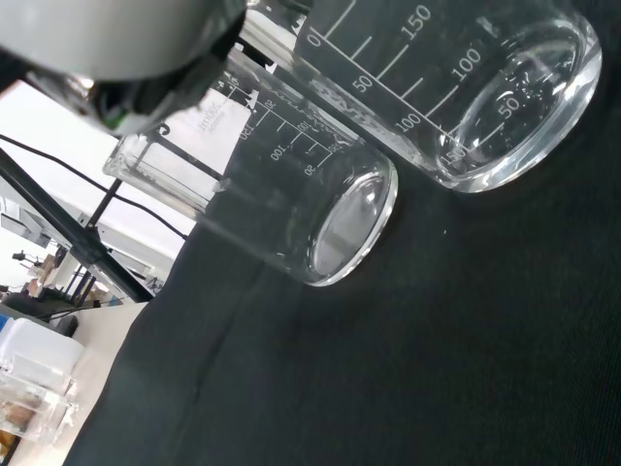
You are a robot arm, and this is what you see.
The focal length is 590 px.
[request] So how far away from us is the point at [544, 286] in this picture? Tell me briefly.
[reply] Close to 5.6 inches.
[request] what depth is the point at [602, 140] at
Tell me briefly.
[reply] Looks like 6.0 inches.
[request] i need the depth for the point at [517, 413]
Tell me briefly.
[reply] I'd estimate 5.1 inches.
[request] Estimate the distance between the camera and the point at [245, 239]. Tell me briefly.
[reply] Close to 9.6 inches.
